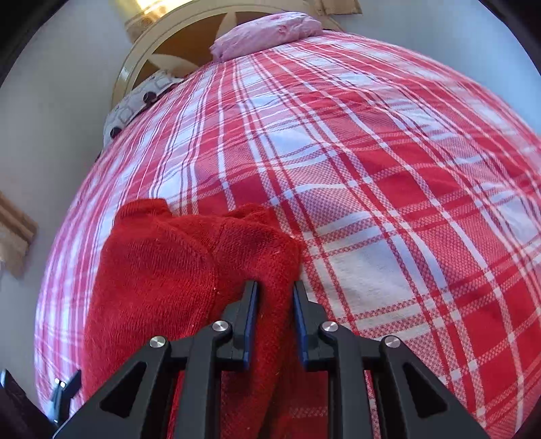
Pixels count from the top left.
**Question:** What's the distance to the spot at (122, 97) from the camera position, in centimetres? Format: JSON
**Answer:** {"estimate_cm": 101.9}

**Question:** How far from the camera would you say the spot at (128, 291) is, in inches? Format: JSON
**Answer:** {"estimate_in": 5.1}

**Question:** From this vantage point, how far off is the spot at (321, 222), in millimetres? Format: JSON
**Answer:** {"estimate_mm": 149}

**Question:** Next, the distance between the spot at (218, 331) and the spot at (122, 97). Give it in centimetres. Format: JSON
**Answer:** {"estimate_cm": 182.8}

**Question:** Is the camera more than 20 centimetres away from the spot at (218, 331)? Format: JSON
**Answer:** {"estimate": false}

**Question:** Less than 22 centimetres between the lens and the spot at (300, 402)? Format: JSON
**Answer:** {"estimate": true}

